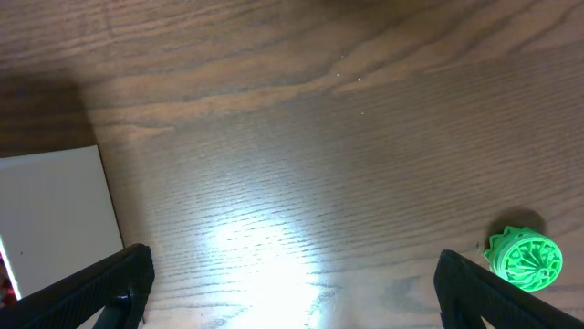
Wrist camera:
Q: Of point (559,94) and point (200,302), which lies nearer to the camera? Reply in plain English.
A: Pretty sure it's point (559,94).
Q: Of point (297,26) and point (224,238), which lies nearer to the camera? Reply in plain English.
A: Pretty sure it's point (297,26).
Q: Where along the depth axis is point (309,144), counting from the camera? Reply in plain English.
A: Close to 255 mm.
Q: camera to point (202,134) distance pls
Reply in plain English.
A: Somewhere near 256 mm.
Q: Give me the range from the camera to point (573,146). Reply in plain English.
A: Roughly 248 mm.
